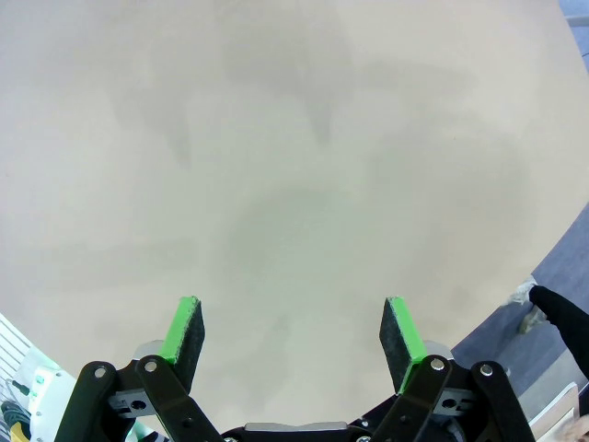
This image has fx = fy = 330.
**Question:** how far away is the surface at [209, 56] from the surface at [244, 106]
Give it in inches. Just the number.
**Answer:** 1.6

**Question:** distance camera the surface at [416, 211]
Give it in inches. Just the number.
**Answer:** 9.6

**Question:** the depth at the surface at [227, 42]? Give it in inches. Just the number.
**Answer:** 7.2

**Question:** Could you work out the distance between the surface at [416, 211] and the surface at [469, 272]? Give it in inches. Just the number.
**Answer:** 3.6

